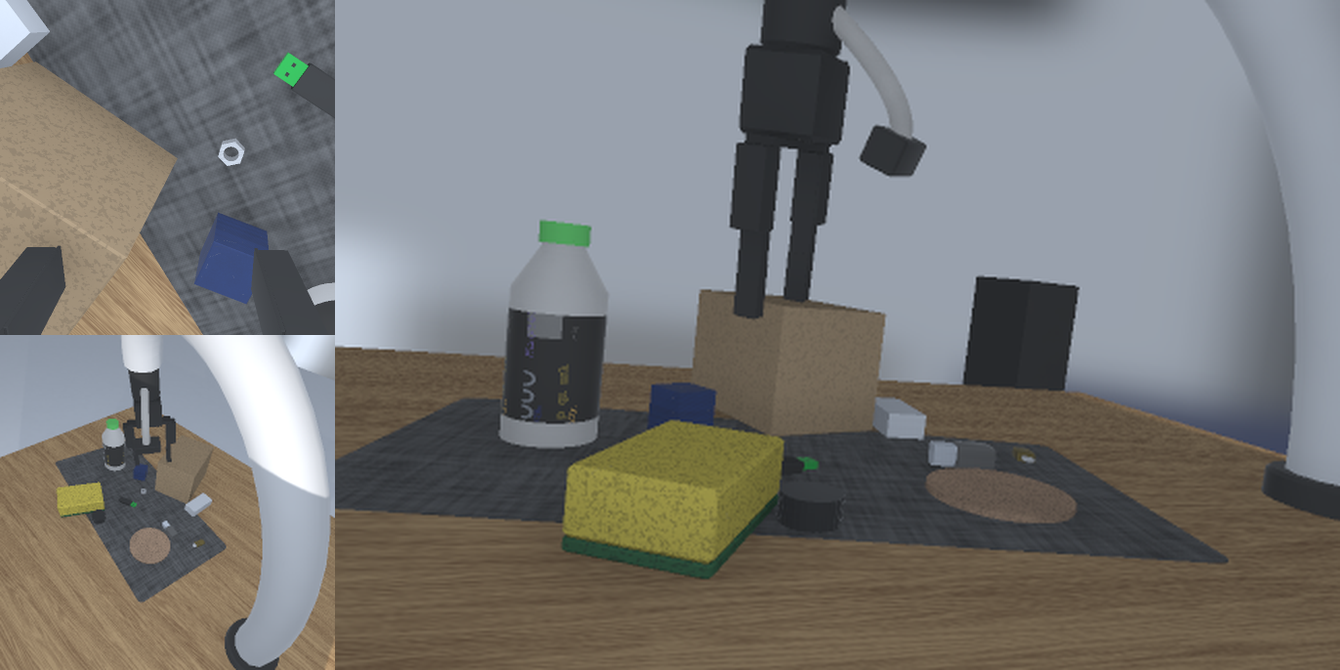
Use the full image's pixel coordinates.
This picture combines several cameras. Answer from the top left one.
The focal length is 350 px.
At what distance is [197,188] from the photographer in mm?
212

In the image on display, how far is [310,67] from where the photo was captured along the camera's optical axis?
0.545ft

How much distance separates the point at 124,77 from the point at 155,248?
112 mm

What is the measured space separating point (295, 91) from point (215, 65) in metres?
0.043

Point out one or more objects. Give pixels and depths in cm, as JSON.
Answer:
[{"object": "block", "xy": [229, 258], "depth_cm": 18.8}, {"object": "plug", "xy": [319, 88], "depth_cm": 16.9}, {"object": "box", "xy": [35, 190], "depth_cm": 12.1}, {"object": "nut", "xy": [230, 159], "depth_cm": 19.5}]

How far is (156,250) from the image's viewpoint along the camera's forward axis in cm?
23.5

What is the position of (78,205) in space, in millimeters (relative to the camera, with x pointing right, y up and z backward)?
(-32, -14, -127)

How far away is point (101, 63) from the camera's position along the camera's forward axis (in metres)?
0.195

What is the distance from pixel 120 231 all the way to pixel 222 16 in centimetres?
11.6

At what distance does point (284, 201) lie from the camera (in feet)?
0.666

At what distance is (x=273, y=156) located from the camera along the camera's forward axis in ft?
0.636

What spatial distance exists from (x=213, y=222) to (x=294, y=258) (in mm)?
56

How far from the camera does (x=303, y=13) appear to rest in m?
0.164

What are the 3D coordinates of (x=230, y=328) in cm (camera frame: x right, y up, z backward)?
(4.5, -11.5, -24.8)

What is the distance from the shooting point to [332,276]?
215 millimetres
